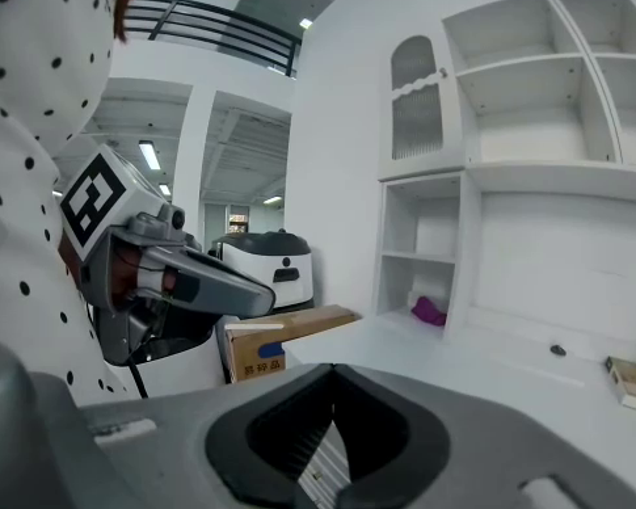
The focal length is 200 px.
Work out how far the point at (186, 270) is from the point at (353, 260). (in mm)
1027 mm
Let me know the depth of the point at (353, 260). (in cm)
110.4 cm
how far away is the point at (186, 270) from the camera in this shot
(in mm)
118 mm
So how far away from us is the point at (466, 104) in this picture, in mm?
438 mm
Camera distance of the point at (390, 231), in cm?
68.2 cm
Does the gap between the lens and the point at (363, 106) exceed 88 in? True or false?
False
